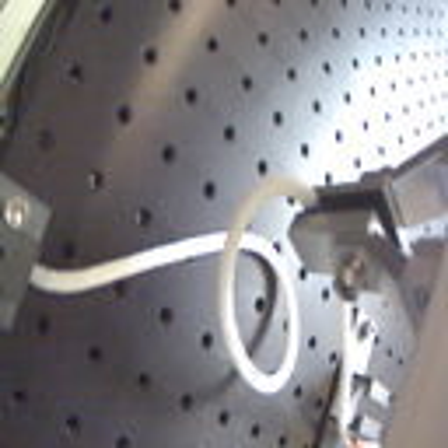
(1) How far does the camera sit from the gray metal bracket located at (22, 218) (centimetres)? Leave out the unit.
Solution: 12.2
